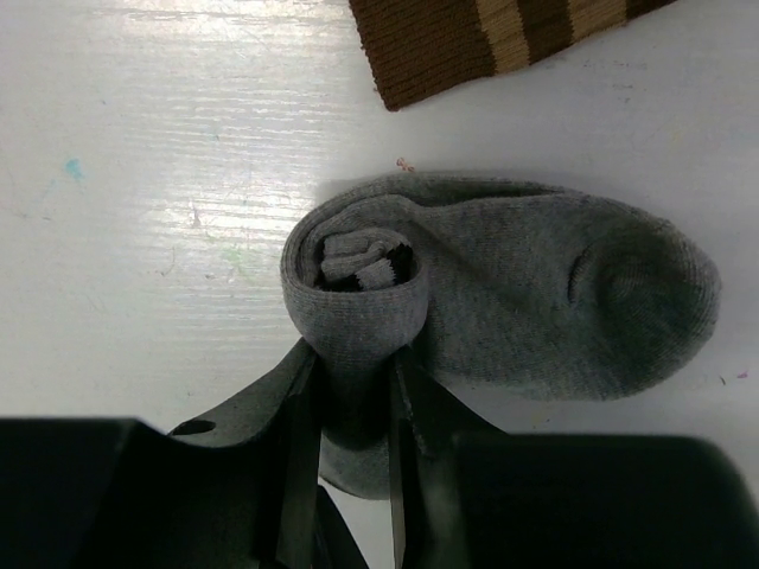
(1) Suppose you trimmed away the right half of the picture. Would most of the grey sock seen at (539, 291) remain?
Solution: no
(2) To move the grey sock seen at (539, 291) farther from the frame's centre, would a right or left pan of the camera help?
Solution: left
